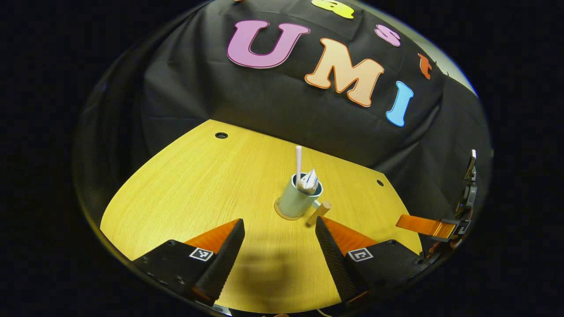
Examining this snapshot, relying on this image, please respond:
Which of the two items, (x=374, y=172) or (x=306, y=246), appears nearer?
(x=306, y=246)

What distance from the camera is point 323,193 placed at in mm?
475

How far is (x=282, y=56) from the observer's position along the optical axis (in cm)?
38.3

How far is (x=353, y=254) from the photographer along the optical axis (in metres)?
0.062

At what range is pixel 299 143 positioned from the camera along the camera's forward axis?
2.163 feet

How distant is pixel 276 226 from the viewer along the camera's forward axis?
312 millimetres

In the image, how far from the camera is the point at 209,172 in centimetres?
37.6

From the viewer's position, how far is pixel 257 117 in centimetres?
57.1

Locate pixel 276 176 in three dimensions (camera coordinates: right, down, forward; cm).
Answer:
(-2.1, 5.3, 46.9)

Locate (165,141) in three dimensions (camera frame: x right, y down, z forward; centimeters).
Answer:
(-61.7, -12.2, 54.5)

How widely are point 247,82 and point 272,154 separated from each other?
1.153 ft

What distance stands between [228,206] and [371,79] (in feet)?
2.482

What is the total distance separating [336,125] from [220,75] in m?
0.563

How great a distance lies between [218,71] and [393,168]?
45.00 inches

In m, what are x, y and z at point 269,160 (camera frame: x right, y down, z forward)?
(-0.047, -0.008, 0.530)

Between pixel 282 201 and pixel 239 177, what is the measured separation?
16.1cm

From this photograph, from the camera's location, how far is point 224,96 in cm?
49.3

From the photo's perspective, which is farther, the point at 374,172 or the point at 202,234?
the point at 374,172

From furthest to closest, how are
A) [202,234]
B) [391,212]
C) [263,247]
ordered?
1. [391,212]
2. [263,247]
3. [202,234]

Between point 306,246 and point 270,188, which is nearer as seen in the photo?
point 306,246

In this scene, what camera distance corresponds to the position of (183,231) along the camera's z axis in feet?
0.687

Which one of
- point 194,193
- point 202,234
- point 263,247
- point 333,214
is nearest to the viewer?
point 202,234

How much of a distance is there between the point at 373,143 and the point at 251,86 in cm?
66.6
